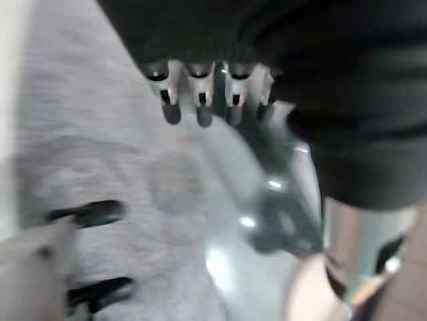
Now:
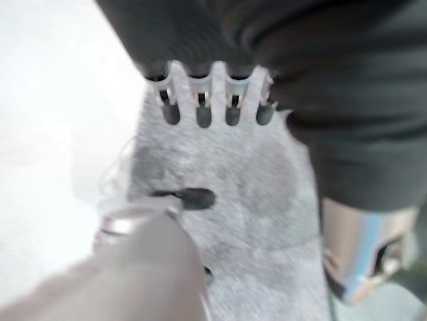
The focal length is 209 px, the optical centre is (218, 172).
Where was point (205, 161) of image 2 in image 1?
[109, 171]
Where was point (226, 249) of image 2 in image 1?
[145, 254]
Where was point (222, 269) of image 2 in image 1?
[144, 274]
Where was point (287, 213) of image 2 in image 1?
[200, 208]
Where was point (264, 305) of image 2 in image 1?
[189, 294]
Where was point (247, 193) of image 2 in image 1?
[159, 196]
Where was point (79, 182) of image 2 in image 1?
out of view
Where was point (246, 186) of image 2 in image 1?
[158, 190]
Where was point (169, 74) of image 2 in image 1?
on the gripper
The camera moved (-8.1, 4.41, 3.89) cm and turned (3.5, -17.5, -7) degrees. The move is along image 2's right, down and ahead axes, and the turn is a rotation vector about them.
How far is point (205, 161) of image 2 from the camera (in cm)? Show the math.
In image 1: (109, 171)
Lens distortion: small
Without the rotation = (109, 171) rotated by (-3.5, 17.5, 7) degrees = (181, 175)
Shift in x = 181 − 205 = -24 px
Pixels from centre = 181 − 218 = -37 px
Depth = (focal length × move right − pixels from centre × move ahead) ÷ shift = (209 × (-8.1) − (-37) × 3.89) ÷ (-24) = (-1692.9 − (-143.93)) ÷ (-24) = -1548.97 ÷ (-24) = 64.5 cm
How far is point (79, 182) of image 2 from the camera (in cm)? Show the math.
In image 1: out of view, so can't triangulate
Depth by eye ≈ 59.5 cm
